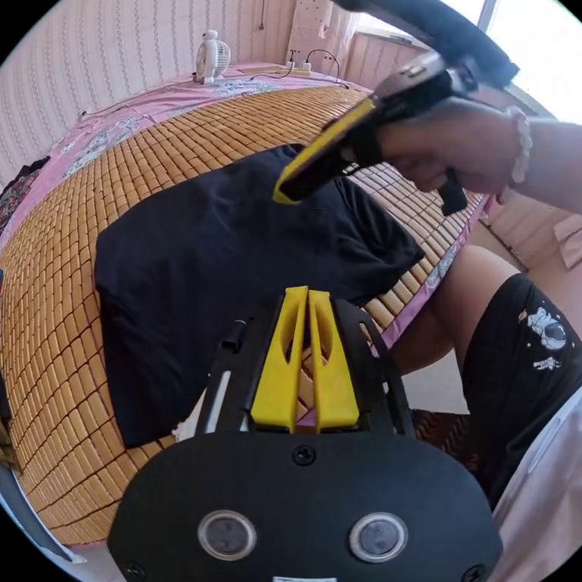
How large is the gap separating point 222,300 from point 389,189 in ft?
1.110

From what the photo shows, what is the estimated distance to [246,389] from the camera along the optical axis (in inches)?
2.72

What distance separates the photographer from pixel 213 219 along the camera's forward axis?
256 millimetres

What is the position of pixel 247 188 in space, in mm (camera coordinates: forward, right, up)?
(270, -61, 140)

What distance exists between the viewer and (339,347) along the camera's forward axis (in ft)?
0.277

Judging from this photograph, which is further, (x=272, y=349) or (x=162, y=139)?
(x=162, y=139)

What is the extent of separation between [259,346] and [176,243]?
0.697 ft

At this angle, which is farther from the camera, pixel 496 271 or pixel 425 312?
pixel 425 312

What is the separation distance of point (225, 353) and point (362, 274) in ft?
0.656

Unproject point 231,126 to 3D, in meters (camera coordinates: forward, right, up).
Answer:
(0.441, -0.163, 0.420)

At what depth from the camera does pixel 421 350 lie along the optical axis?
0.406m

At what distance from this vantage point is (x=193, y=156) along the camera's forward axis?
1.242 feet

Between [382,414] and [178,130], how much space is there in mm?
701

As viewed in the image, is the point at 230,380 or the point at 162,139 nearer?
the point at 230,380

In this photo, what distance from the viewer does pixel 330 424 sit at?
0.196ft

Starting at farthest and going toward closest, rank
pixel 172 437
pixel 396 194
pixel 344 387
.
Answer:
1. pixel 396 194
2. pixel 172 437
3. pixel 344 387

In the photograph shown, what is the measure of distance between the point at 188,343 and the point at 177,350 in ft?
0.047

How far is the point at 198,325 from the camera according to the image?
21.3cm

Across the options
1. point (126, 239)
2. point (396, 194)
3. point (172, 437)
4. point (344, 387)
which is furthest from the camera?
point (396, 194)

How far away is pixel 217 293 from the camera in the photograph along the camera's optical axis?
0.228 metres

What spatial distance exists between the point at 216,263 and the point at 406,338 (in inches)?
16.09

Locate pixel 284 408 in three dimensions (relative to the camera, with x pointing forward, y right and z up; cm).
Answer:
(6.4, -0.3, -3.8)

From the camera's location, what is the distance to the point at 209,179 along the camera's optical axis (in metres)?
0.277
